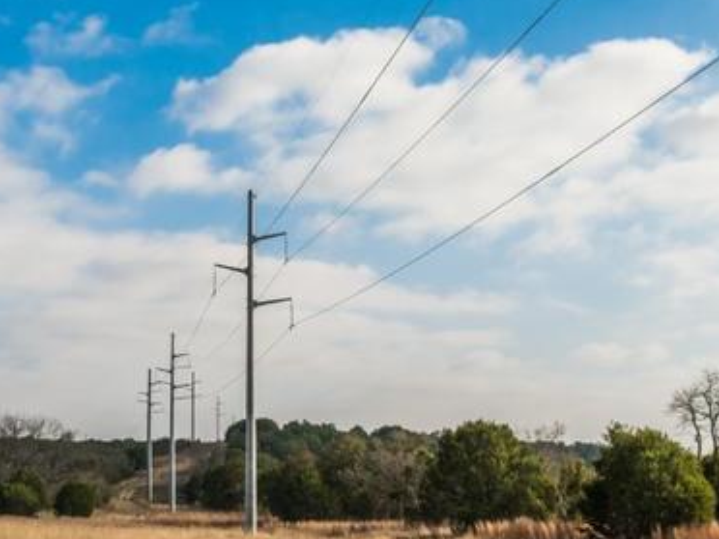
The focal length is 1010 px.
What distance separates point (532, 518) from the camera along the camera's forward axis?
1696 inches

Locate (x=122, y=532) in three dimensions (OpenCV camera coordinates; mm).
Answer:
(-8776, 9770, 35999)

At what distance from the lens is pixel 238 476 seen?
67.2 meters

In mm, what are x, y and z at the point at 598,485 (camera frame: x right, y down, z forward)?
(8661, 8035, 37098)

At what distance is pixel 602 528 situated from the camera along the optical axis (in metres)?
37.1

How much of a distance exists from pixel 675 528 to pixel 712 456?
8.41 m

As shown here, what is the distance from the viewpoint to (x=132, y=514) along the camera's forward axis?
62.0 m

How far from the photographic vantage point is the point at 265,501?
6445 cm

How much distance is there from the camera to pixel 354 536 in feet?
131

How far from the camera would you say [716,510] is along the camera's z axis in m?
39.1

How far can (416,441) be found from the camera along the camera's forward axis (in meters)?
64.0

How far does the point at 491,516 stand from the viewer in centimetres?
4431

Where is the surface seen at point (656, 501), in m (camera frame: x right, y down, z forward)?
(10.15, 8.10, 35.03)
